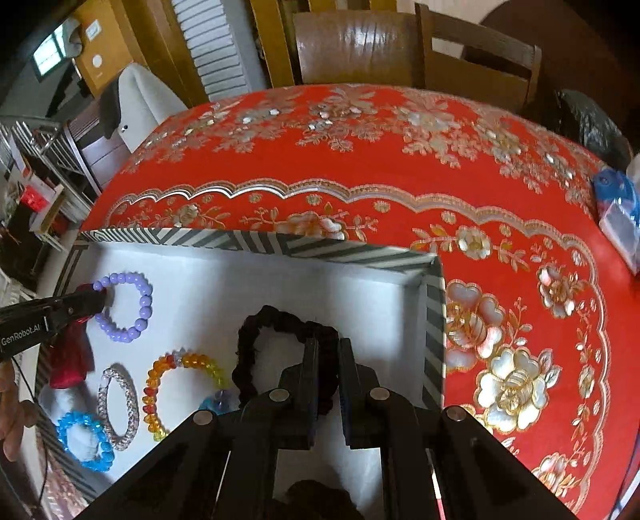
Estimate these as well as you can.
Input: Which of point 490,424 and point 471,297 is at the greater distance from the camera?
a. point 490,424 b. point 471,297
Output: b. point 471,297
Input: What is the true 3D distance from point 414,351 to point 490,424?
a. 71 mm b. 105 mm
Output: a. 71 mm
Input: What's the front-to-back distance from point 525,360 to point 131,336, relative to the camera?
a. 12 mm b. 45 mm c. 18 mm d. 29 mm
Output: d. 29 mm
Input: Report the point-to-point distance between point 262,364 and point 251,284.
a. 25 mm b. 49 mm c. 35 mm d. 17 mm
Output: b. 49 mm
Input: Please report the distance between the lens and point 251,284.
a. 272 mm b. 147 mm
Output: b. 147 mm
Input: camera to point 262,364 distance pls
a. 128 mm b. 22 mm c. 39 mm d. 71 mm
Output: a. 128 mm
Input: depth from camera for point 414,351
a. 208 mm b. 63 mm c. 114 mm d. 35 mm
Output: c. 114 mm
